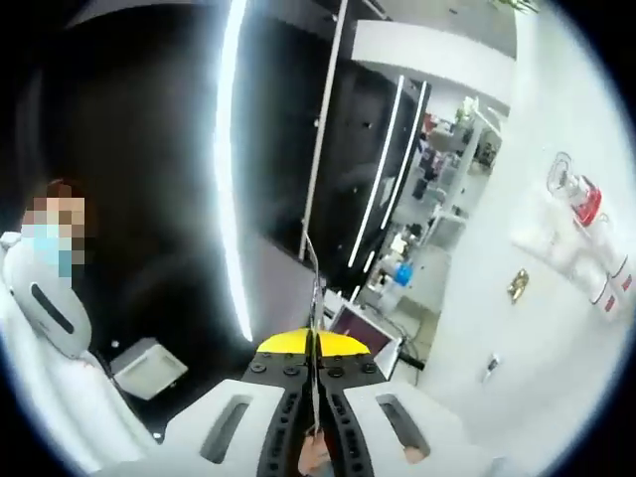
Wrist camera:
Q1. Pick the nearer of the spot at (x=201, y=339) and the spot at (x=220, y=78).
A: the spot at (x=220, y=78) B: the spot at (x=201, y=339)
A1. A

Q2. Could you estimate how far the spot at (x=304, y=142) is from the camera?
A: 17.98 m B: 2.65 m C: 5.02 m D: 9.50 m
A2. B

Q3. Which one is more distant from the lens: the spot at (x=287, y=103) or the spot at (x=287, y=329)?
A: the spot at (x=287, y=329) B: the spot at (x=287, y=103)
A3. B

Q4. Could you estimate how far the spot at (x=342, y=101) is from the camera?
A: 2.80 m B: 1.33 m
A4. A

Q5. How far away from the viewer does the spot at (x=376, y=240) sit?
A: 8.88 m B: 3.68 m C: 5.72 m
A5. C

